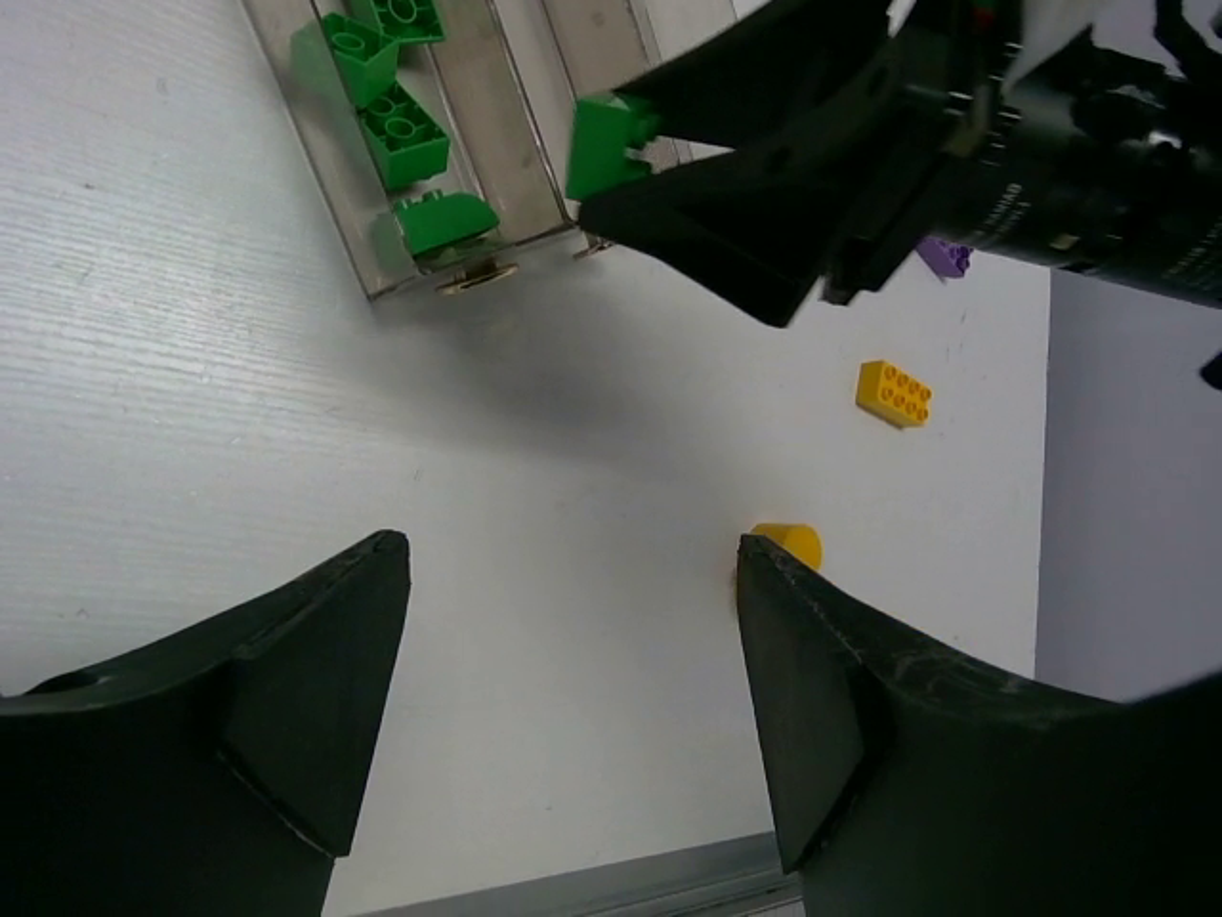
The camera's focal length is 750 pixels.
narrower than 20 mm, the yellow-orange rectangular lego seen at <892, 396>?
no
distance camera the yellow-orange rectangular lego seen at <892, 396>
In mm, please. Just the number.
555
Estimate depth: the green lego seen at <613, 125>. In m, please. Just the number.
0.241
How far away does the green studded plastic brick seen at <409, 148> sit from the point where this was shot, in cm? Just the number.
32.1
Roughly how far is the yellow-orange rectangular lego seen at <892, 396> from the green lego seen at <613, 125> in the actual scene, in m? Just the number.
0.384
